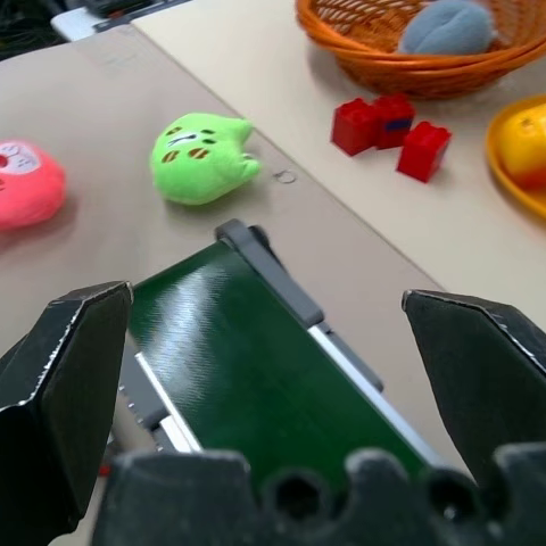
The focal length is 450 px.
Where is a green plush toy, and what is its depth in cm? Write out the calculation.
Location: (199, 162)
Endpoints: (151, 168), (243, 149)
Size in pixels = √((243 - 151)² + (168 - 149)²) = 94 px
Real size ≈ 7.9 cm
Distance from the camera = focal length · real size / size in pixels = 450 · 7.9 / 94 = 37.8 cm
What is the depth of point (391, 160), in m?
0.416
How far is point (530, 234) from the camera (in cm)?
35.5
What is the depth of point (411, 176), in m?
0.400
